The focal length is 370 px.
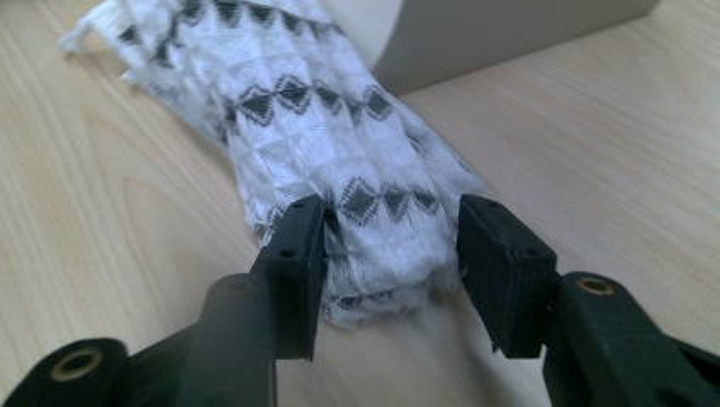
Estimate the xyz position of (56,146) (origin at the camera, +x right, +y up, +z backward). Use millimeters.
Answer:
(-126, 23, -152)

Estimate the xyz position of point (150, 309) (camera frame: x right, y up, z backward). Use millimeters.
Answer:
(-69, -35, -120)

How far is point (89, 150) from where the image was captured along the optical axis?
0.492ft

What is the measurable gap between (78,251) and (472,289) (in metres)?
0.135

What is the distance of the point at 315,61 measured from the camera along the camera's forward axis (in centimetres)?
10.8

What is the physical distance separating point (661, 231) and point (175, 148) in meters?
0.175

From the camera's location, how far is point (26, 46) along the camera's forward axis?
18.0 cm

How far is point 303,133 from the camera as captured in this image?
98mm

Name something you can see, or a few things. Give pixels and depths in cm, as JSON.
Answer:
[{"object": "panel", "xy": [476, 33], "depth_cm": 13.2}]

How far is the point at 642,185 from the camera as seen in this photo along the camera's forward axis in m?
0.123

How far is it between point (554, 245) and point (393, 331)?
0.192ft

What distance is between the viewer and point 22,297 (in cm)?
12.6

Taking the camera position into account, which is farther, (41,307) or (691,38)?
(691,38)

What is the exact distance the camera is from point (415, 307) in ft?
0.361

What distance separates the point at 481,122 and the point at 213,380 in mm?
124

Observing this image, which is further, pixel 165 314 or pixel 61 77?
pixel 61 77

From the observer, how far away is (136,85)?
0.534 ft

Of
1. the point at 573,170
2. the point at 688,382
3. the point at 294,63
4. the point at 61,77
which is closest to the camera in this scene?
the point at 688,382
